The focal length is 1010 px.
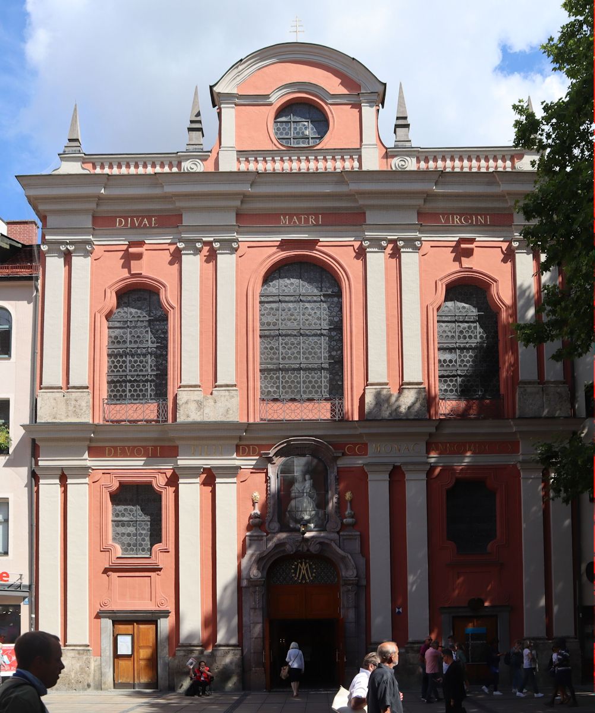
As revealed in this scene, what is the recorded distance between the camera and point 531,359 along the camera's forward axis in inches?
1126

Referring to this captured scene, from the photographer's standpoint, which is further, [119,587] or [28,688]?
[119,587]

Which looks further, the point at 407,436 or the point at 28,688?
the point at 407,436

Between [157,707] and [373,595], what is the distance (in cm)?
663

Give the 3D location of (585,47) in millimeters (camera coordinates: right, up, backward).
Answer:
(5715, 6128, -20109)

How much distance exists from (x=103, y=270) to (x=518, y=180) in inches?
482

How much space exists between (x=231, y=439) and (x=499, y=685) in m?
9.75

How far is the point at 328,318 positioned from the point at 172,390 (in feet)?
16.1

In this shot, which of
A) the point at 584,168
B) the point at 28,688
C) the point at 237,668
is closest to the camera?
the point at 28,688

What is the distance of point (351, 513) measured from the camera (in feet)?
90.9

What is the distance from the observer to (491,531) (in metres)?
28.4

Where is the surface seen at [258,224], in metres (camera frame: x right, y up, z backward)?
(-1.14, 3.81, -29.33)

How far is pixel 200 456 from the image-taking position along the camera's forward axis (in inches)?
1106

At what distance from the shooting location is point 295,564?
1100 inches

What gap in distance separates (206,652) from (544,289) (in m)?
13.1

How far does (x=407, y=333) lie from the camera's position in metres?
28.7

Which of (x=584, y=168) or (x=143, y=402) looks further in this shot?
(x=143, y=402)

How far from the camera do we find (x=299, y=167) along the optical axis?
2953 cm

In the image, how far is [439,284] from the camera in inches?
1151

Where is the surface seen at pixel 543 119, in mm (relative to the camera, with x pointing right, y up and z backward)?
(5245, 5068, -21625)

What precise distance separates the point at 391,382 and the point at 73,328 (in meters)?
9.17

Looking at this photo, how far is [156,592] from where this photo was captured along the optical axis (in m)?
27.7

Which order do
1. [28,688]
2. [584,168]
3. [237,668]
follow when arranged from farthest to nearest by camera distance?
[237,668] → [584,168] → [28,688]
